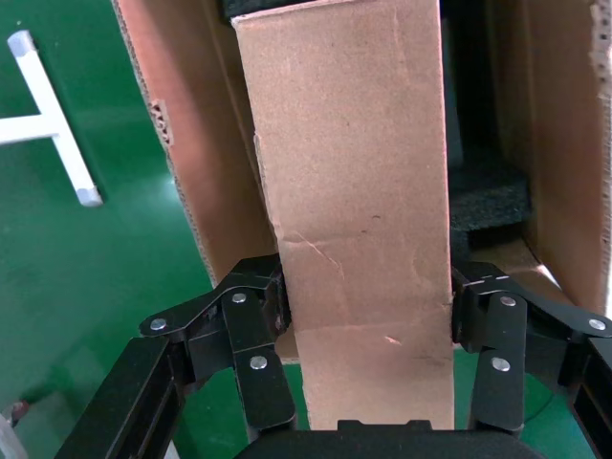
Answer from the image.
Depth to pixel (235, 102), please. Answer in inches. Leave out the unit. 17.1
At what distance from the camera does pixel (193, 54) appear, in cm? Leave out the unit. 36.8
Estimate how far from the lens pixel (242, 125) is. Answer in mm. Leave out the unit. 443
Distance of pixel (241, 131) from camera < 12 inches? no
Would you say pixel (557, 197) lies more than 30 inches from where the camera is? no
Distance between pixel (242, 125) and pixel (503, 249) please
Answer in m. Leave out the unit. 0.323
